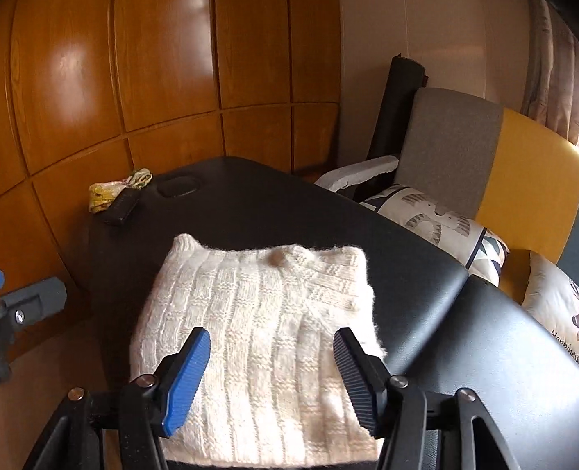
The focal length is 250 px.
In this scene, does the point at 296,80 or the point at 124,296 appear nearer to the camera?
the point at 124,296

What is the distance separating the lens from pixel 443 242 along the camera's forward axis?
626 millimetres

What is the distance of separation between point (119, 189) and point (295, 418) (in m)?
0.743

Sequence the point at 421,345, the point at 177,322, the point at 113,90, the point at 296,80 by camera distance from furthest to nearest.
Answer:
the point at 296,80 > the point at 113,90 > the point at 421,345 > the point at 177,322

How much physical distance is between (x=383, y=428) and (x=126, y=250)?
1.735ft

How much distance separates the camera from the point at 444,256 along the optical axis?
417 millimetres

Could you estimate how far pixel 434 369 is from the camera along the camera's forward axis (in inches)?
9.53

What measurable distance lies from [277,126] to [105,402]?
4.405 feet

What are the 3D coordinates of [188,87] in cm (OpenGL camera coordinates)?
(-38.8, 60.9, -84.1)

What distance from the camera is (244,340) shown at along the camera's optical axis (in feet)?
0.608

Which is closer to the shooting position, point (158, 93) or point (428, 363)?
point (428, 363)

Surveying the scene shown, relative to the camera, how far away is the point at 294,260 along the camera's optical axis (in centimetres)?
26.9

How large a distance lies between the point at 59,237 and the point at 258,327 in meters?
1.038

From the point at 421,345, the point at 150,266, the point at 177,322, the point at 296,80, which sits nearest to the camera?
the point at 177,322

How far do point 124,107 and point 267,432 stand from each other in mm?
1033

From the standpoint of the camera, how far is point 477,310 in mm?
310

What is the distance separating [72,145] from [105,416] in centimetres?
100.9

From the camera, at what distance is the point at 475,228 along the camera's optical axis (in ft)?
2.247

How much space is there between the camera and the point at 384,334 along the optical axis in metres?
0.290

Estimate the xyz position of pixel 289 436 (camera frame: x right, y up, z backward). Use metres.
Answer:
(0.003, -0.144, -0.141)

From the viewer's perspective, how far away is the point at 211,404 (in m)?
0.146

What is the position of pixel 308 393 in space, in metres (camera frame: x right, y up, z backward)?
(0.016, -0.115, -0.160)

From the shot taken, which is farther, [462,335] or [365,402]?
[462,335]
